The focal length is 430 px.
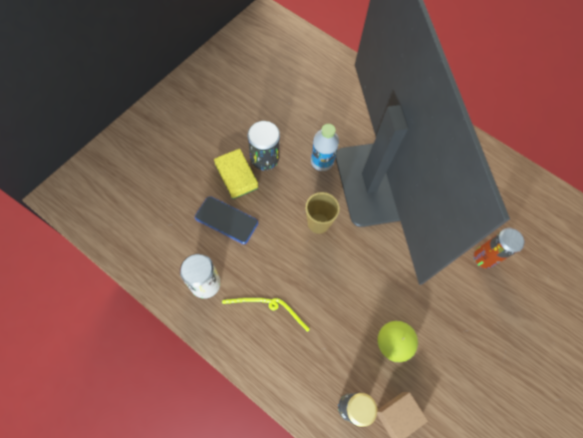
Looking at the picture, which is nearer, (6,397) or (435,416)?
(435,416)

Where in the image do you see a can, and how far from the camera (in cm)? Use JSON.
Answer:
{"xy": [264, 145], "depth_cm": 97.4}

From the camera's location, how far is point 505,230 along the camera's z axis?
88.8cm

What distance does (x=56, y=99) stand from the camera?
3.038 ft

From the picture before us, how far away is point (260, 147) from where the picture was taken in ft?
3.195

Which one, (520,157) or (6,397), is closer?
(520,157)

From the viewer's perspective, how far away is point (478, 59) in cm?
224.2

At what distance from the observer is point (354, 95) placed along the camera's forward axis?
1.171 metres

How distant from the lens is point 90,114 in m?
1.031

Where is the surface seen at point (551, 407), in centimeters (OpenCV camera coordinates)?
(54.3, 39.4, 88.6)

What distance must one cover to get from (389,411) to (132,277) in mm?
610

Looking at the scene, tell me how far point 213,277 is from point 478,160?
1.778 ft

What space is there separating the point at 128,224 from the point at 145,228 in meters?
0.041

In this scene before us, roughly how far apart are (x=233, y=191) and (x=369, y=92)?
15.48 inches

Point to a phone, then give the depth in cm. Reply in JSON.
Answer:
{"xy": [226, 219], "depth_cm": 101.1}

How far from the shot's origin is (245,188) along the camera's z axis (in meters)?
1.020

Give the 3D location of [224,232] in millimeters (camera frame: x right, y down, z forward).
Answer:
(-156, 33, 999)

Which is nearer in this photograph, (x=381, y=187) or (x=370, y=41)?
(x=370, y=41)

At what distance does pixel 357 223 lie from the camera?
3.336ft
